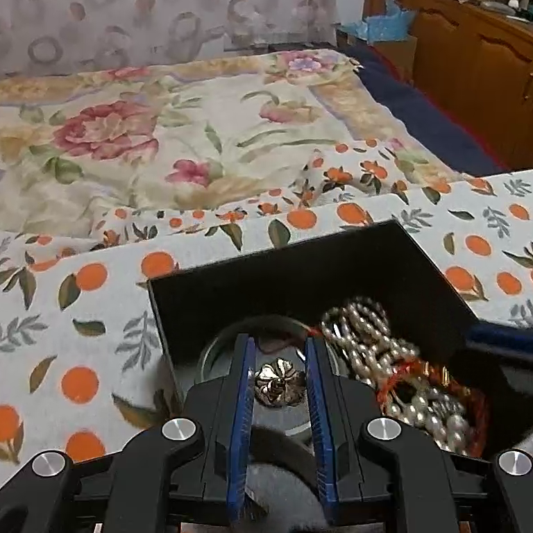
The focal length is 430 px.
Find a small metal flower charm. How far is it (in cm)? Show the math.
Pixel: (280, 384)
Opposite edges: (277, 358), (283, 406)
Apparent size = sqrt((283 - 277)^2 + (406 - 358)^2) = 48 px
Actual size ≈ 1.5 cm
Distance = focal length * actual size / apparent size = 430 * 1.5 / 48 = 13.4 cm
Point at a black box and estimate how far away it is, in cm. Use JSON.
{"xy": [299, 281], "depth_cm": 21.3}
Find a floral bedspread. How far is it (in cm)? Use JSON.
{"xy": [29, 155], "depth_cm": 82.1}
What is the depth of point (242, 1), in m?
1.78
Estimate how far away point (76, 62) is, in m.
1.67
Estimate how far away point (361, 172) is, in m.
0.67
